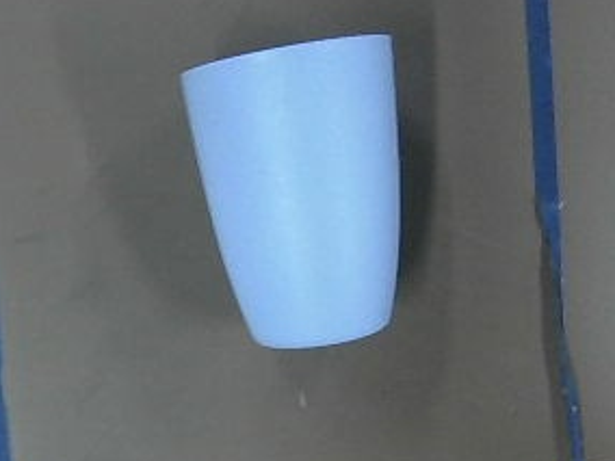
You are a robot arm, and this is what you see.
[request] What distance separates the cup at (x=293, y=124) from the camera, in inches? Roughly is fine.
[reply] 14
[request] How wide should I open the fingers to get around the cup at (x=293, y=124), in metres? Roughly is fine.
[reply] 0.07
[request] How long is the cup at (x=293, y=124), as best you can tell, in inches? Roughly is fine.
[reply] 4
